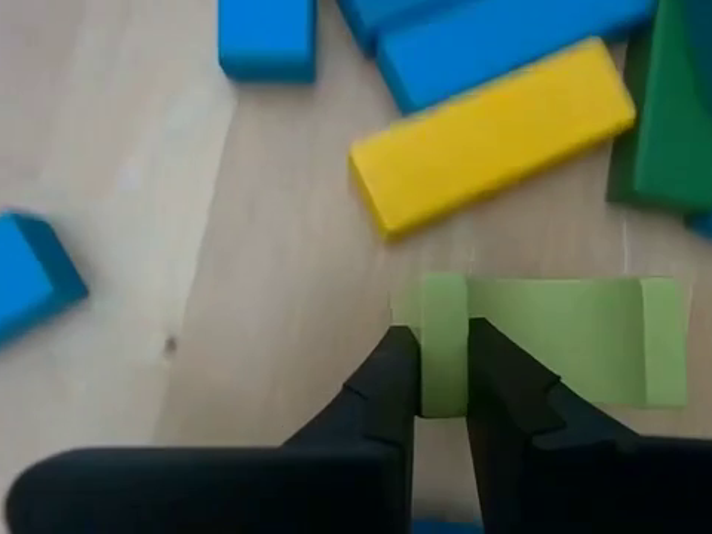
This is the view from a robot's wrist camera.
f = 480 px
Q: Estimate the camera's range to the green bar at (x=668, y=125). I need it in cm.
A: 12.3 centimeters
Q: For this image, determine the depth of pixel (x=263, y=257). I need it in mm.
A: 131 millimeters
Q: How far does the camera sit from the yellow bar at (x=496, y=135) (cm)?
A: 12.2 centimeters
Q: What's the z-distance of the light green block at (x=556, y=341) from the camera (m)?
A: 0.117 meters
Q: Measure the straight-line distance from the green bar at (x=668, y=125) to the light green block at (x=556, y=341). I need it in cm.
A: 6.6 centimeters
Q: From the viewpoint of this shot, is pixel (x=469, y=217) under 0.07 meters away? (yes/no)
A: no
